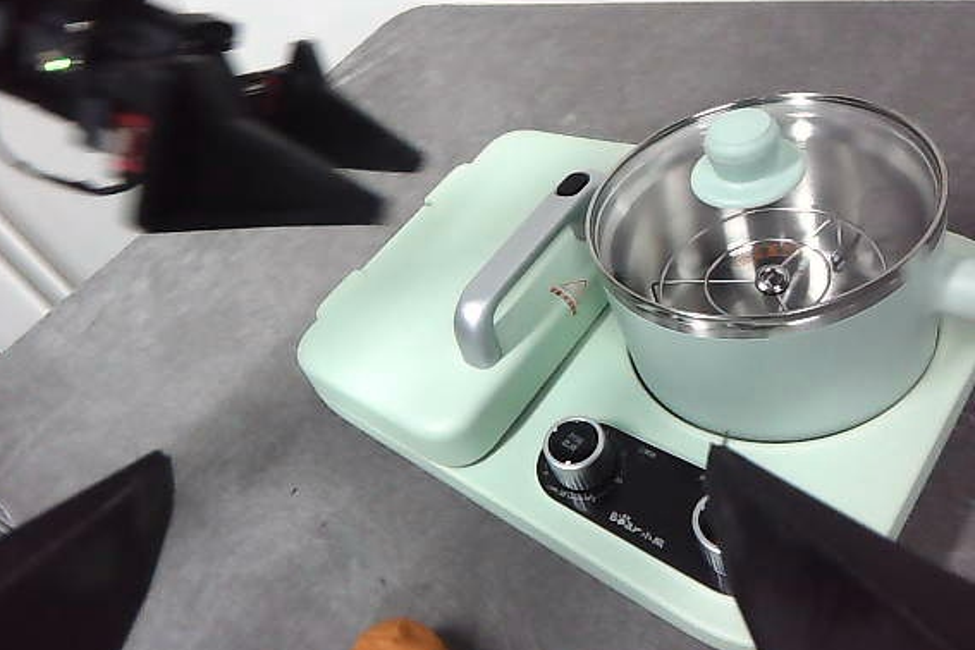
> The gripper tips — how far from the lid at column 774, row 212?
28.0 centimetres away.
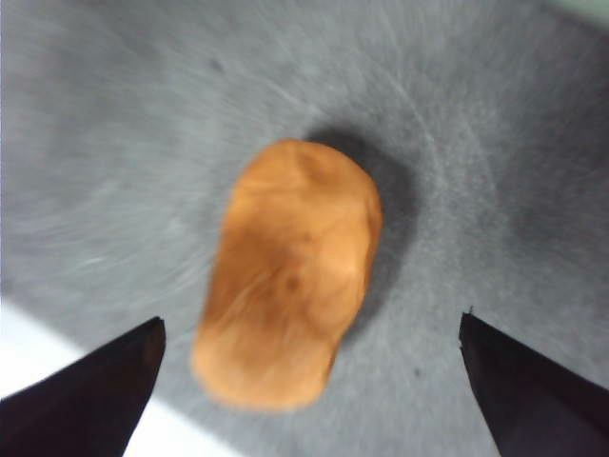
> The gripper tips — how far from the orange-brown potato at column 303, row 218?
3.2 centimetres away.
